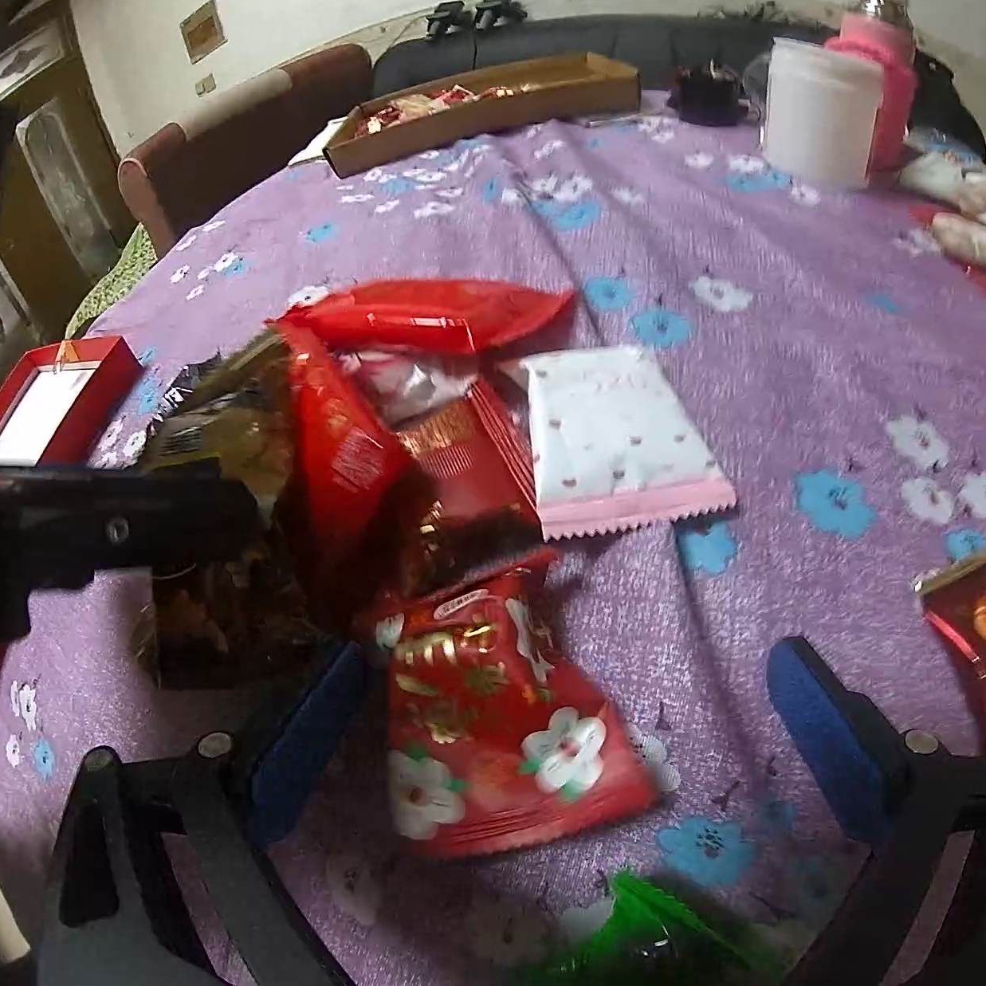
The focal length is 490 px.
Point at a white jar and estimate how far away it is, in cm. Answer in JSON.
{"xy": [819, 121], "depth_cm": 21.8}
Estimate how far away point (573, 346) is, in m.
0.170
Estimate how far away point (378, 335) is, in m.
0.157
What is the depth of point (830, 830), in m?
0.086
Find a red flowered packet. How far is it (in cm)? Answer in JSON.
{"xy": [505, 715], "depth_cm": 9.9}
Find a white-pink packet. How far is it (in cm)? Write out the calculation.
Position in the image: (610, 436)
Endpoints: (531, 453), (691, 420)
Span in pixels = sqrt((691 - 531)**2 + (453 - 420)**2) = 163 px
Actual span ~ 4.6 cm
Depth = focal length * actual span / span in pixels = 490 * 4.6 / 163 = 13.8 cm
